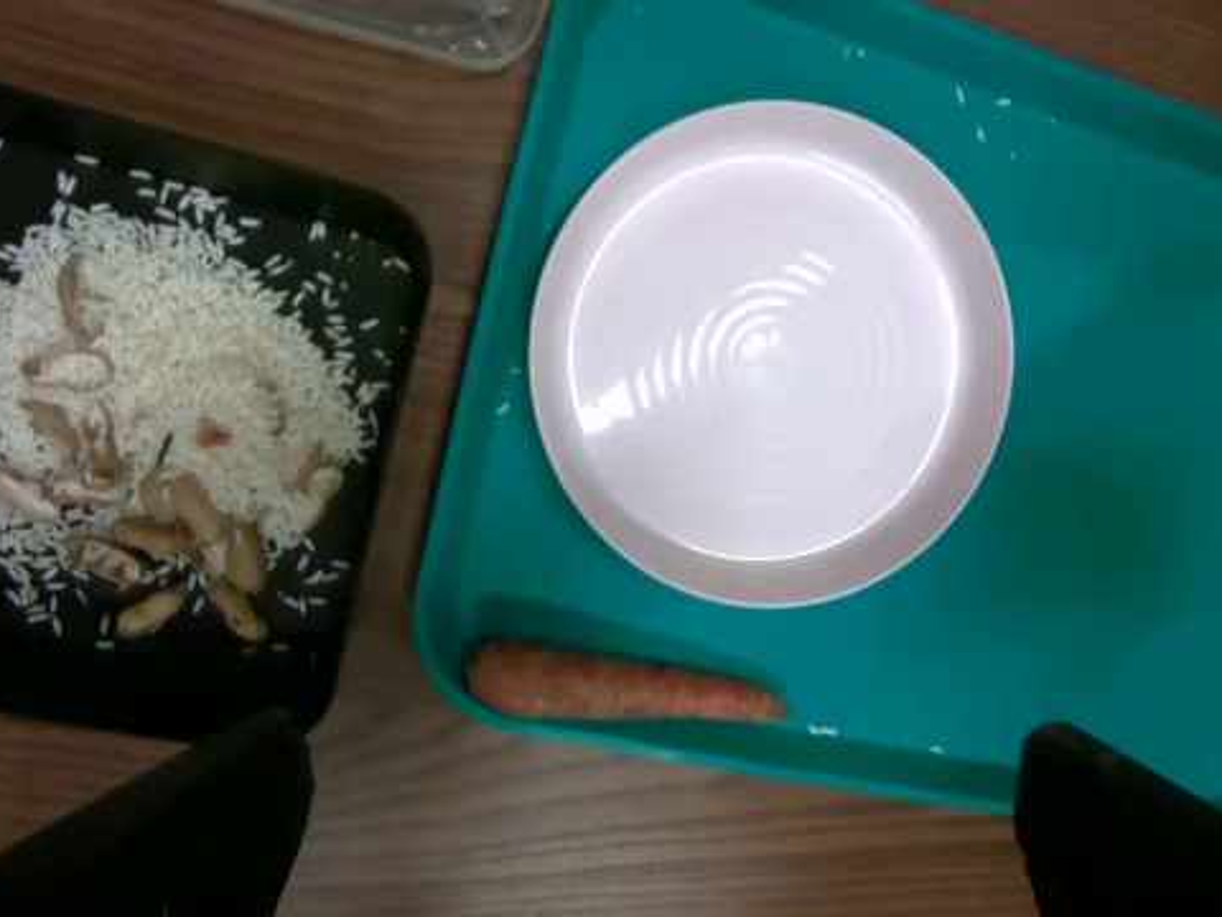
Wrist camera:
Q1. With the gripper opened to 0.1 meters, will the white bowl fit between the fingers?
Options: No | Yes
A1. No

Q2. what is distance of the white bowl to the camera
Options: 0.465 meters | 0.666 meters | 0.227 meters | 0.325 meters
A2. 0.325 meters

